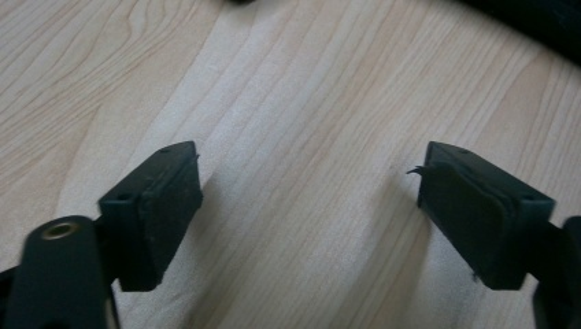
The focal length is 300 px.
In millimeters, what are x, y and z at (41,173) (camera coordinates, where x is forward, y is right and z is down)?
(105, -89, 3)

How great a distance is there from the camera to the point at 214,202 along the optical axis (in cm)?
10.3

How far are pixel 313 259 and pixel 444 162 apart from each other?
0.050 m

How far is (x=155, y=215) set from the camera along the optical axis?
67mm

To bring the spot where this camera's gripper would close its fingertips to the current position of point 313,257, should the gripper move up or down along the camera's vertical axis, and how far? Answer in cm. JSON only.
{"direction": "down", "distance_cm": 2.8}

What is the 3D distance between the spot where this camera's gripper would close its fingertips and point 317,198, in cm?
1.2

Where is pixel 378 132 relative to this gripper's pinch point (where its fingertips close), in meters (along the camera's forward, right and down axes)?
(0.003, 0.024, -0.014)

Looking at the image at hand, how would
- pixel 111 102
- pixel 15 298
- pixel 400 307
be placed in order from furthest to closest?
pixel 111 102 → pixel 400 307 → pixel 15 298

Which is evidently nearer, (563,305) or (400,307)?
(563,305)

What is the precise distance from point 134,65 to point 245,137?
5.9 centimetres

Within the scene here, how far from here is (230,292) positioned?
0.304 feet

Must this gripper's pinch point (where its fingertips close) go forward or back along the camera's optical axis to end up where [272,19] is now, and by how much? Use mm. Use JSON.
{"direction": "forward", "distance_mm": 23}

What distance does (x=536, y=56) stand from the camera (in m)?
0.130

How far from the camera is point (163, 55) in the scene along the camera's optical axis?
4.95 inches

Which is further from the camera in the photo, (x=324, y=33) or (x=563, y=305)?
(x=324, y=33)

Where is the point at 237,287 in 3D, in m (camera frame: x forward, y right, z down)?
(0.093, -0.017, 0.039)

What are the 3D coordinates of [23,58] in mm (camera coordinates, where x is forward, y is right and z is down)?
(124, -112, -45)

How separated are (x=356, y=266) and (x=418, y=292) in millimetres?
21

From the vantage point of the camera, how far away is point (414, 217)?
0.103 m

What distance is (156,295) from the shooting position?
92 mm

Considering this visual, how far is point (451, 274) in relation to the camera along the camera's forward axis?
96 millimetres

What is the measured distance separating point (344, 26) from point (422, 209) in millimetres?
86

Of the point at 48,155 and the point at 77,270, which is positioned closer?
the point at 77,270

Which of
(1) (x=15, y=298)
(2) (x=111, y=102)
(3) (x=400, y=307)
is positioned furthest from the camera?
(2) (x=111, y=102)

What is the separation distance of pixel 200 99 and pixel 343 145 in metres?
0.059

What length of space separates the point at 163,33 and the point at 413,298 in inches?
5.60

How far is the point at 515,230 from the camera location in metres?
0.062
